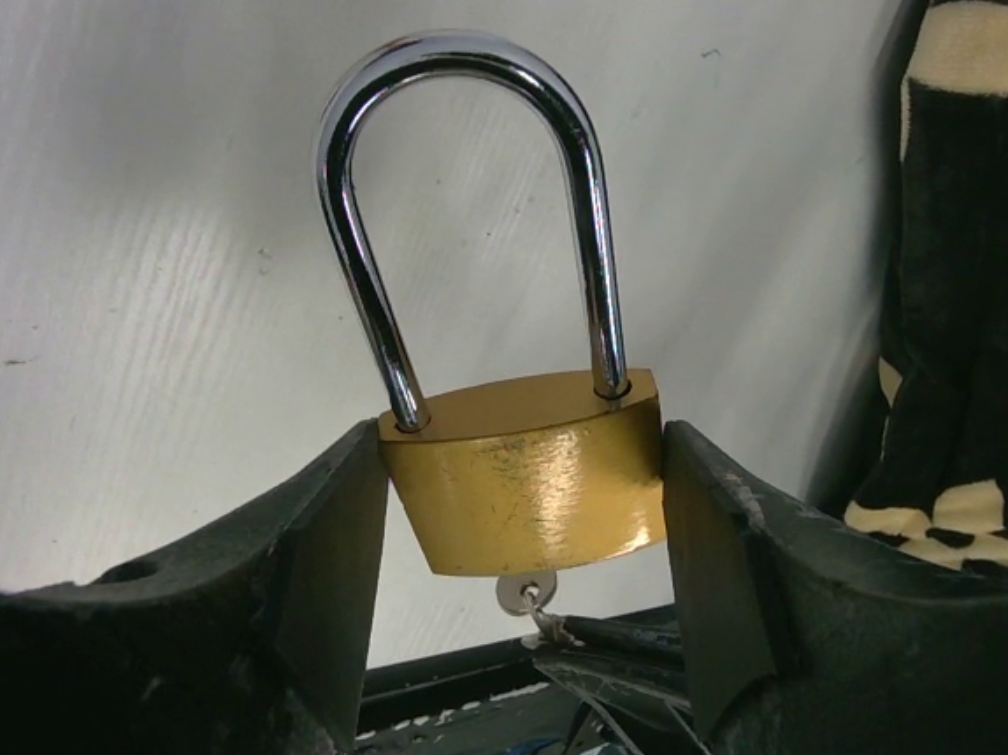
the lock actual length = 10.4 centimetres.
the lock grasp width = 4.6 centimetres.
